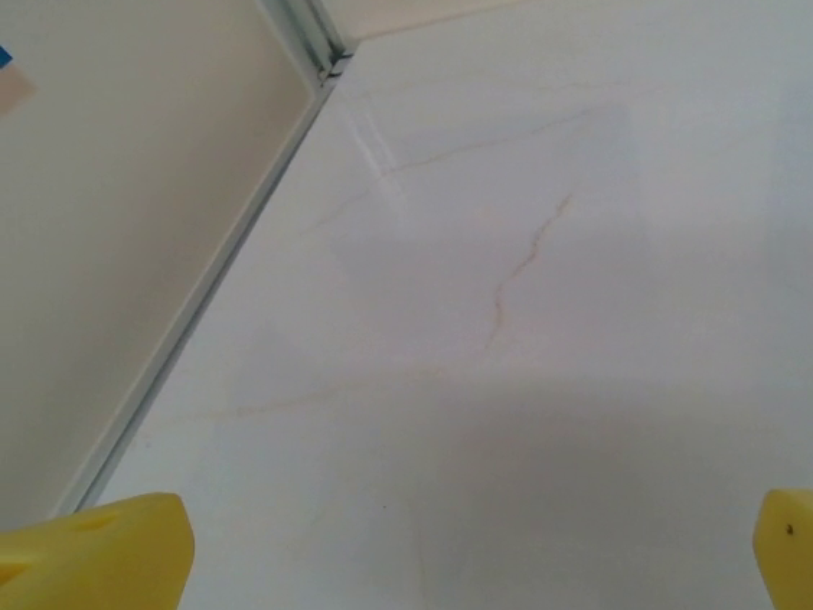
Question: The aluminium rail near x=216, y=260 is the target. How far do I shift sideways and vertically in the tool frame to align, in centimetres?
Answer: Left: 18.0 cm, down: 7.2 cm

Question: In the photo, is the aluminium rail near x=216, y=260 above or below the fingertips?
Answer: Above

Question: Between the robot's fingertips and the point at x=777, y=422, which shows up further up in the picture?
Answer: The point at x=777, y=422

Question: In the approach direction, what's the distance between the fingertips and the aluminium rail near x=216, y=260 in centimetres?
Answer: 31.1 cm

